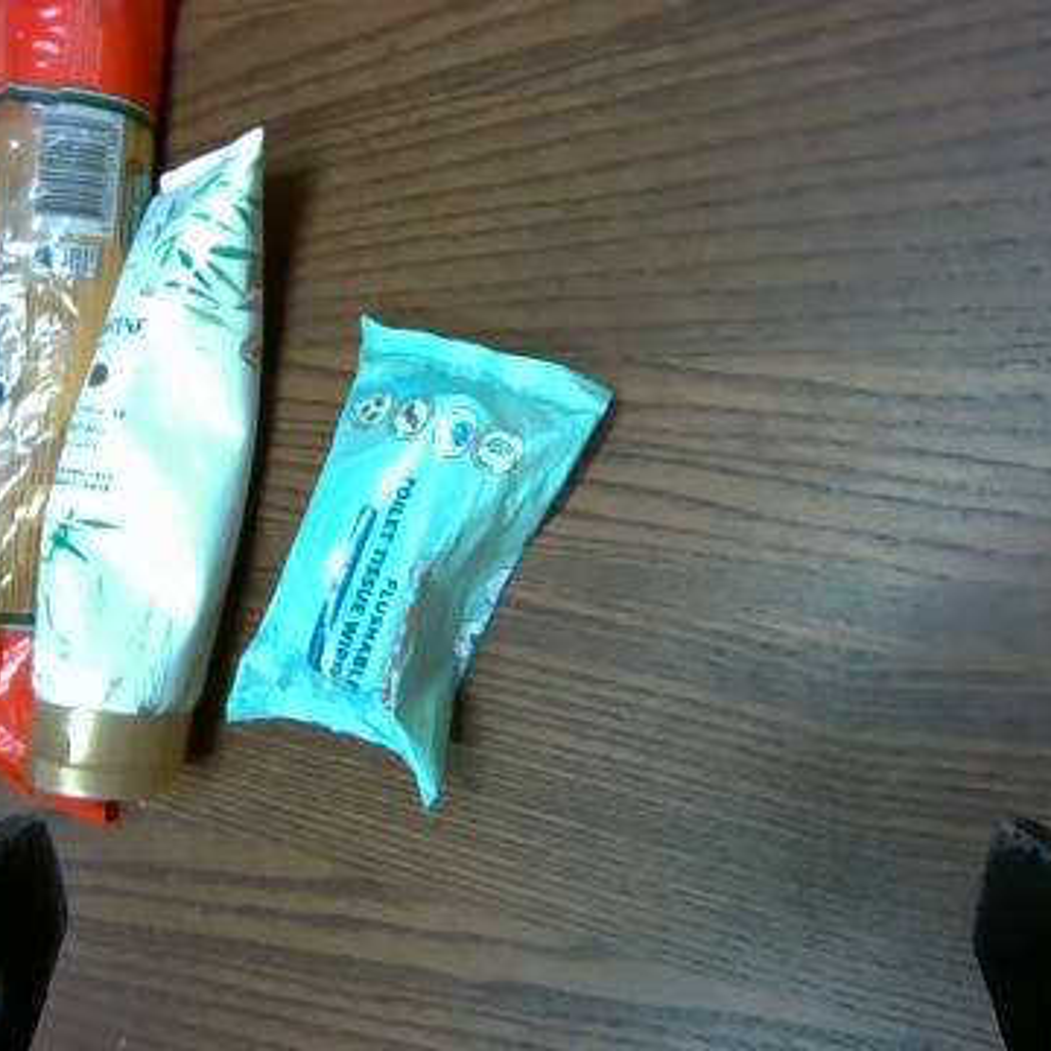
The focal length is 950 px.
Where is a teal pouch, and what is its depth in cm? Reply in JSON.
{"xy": [468, 421], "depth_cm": 26.1}
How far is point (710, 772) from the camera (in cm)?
25.2
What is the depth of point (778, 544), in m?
0.249
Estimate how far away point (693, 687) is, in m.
0.255
